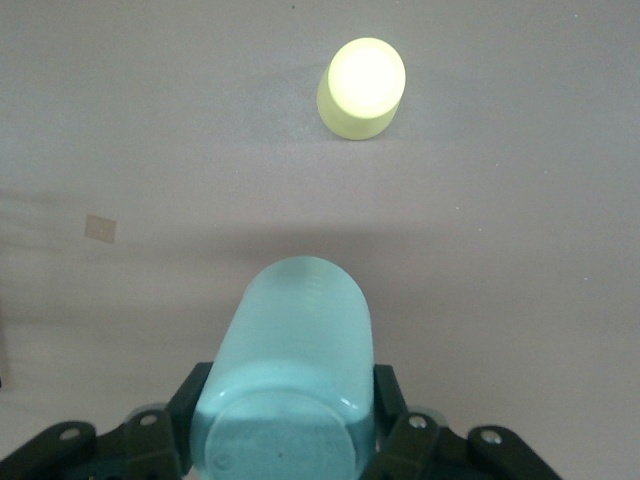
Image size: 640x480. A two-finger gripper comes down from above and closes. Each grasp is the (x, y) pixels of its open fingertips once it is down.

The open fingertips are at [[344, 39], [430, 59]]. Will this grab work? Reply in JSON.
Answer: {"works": false, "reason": "slips"}

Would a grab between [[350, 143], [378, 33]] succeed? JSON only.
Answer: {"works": true}

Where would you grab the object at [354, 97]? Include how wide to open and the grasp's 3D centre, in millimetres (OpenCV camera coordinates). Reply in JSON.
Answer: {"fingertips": [[315, 69], [403, 115]], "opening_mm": 79, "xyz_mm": [30, -120, 310]}

